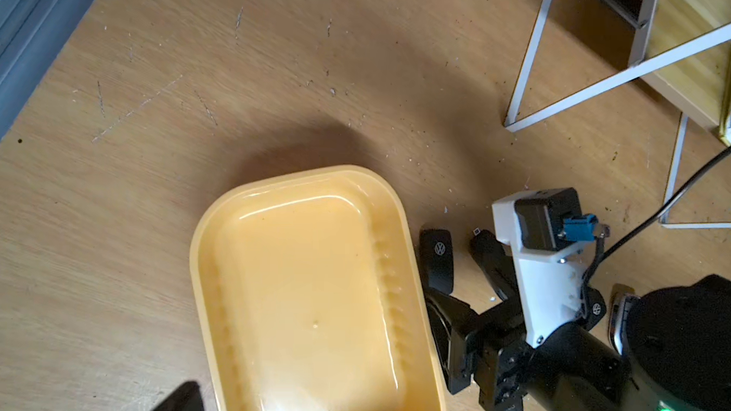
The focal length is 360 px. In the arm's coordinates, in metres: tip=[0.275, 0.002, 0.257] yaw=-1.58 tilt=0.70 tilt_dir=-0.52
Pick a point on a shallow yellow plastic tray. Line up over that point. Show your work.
Shallow yellow plastic tray: pixel (198, 279)
Going straight down, the gripper lands at: (268, 286)
Error right in the image ≈ -0.054 m
Error up in the image ≈ 0.013 m
Image right, in the arm's axes = (cos(yaw), sin(yaw)) = (cos(-1.58), sin(-1.58)) = (-0.009, -1.000)
Image up, in the arm's axes = (-sin(yaw), cos(yaw)) = (1.000, -0.009)
Move = error right × image right + error up × image up = -0.054 × (-0.009, -1.000) + 0.013 × (1.000, -0.009) = (0.013, 0.054) m
Target = tip + move = (0.275, 0.002) + (0.013, 0.054) = (0.288, 0.056) m
Distance to move = √(0.013² + 0.054²) = 0.056 m
Lined up before the move (within 0.02 m)? 0.056 ≥ 0.02, so no
